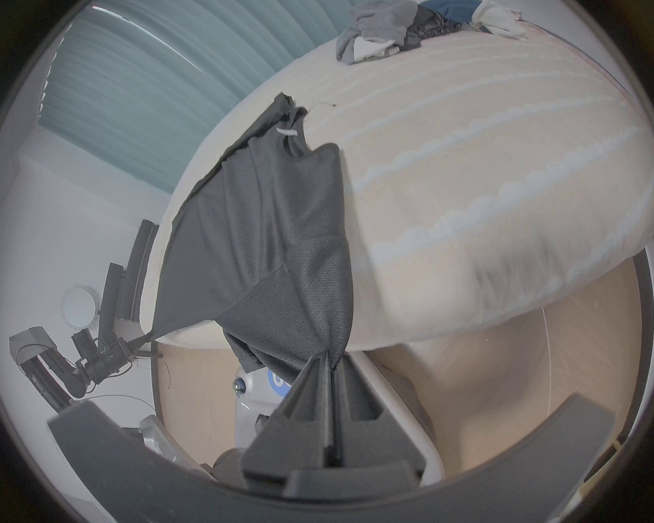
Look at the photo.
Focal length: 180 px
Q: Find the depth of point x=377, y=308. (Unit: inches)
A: It's roughly 4.7 inches from the lens.
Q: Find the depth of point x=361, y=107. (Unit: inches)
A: It's roughly 7.4 inches from the lens.
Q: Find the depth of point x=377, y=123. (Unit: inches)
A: It's roughly 6.5 inches from the lens.
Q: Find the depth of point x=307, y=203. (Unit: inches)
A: It's roughly 6.1 inches from the lens.
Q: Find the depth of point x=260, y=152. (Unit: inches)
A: It's roughly 9.8 inches from the lens.
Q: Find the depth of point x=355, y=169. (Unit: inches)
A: It's roughly 6.3 inches from the lens.
